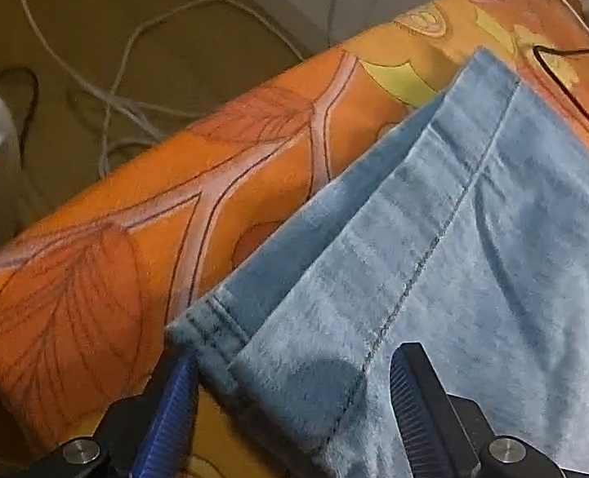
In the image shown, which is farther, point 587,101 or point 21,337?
point 587,101

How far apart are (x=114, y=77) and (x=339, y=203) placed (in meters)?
0.592

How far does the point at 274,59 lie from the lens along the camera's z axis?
0.740 m

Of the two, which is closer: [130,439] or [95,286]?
[130,439]

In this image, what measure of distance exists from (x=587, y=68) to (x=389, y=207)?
278 mm

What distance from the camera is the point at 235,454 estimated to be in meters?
0.108

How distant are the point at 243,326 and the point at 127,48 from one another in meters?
0.657

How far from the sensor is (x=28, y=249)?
12.1 cm

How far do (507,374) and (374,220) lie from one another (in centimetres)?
6.4

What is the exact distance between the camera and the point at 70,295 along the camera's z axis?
0.392 ft

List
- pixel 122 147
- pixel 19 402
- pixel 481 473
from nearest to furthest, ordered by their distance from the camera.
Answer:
pixel 481 473, pixel 19 402, pixel 122 147

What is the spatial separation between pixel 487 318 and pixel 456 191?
47 mm

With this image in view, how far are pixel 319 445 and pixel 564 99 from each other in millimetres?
263

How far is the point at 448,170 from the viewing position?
0.566 feet

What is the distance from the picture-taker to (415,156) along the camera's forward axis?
170 millimetres

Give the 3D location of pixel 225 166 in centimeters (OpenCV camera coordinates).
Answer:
(-2.1, -2.2, 15.4)

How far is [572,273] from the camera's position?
0.555ft

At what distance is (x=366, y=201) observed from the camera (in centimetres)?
15.1

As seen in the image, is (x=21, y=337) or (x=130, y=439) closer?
(x=130, y=439)

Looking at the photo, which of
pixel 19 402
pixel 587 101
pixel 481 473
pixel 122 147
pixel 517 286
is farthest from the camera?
pixel 122 147

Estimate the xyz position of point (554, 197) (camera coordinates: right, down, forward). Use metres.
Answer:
(0.107, -0.016, 0.187)

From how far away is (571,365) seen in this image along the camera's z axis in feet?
0.488

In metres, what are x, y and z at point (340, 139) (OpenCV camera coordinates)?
(0.016, -0.036, 0.176)
